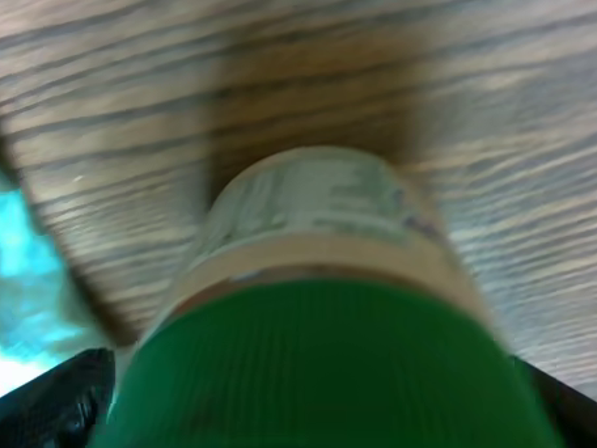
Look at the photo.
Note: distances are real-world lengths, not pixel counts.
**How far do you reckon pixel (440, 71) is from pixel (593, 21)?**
approximately 1.4 in

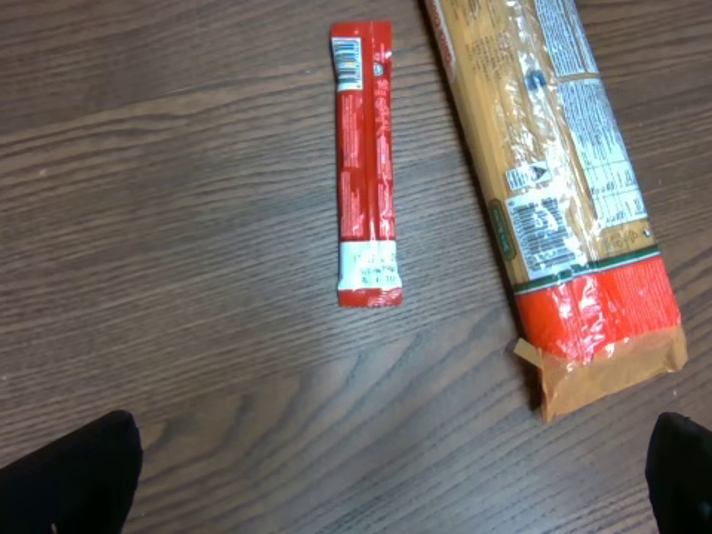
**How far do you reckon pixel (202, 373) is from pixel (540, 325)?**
approximately 6.8 in

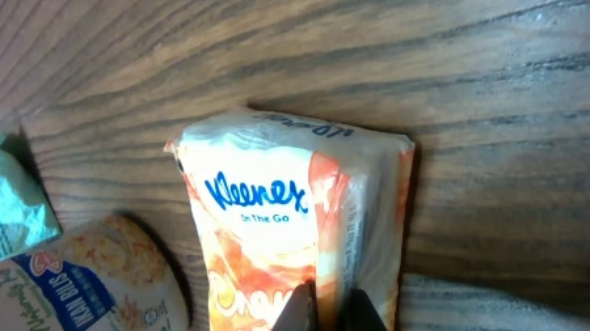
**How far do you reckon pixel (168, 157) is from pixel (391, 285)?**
approximately 3.5 in

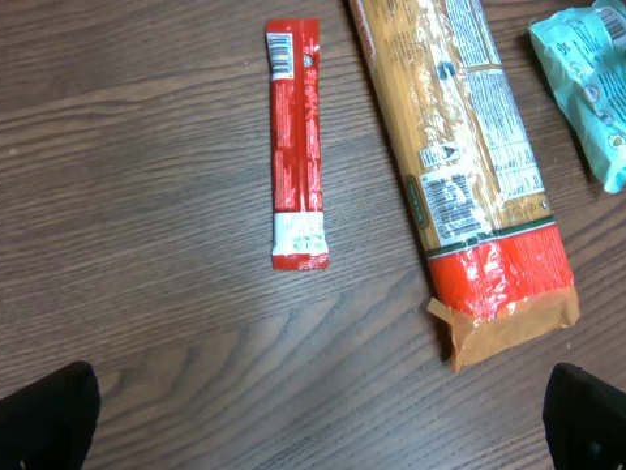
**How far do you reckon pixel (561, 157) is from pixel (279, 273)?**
approximately 8.3 in

